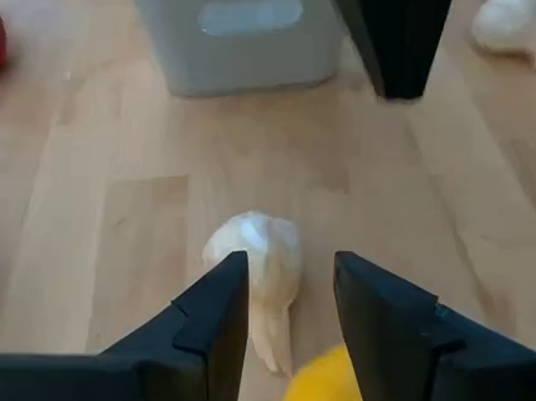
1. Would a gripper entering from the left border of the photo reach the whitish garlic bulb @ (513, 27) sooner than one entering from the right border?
no
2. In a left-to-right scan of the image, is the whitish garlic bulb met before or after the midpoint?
after
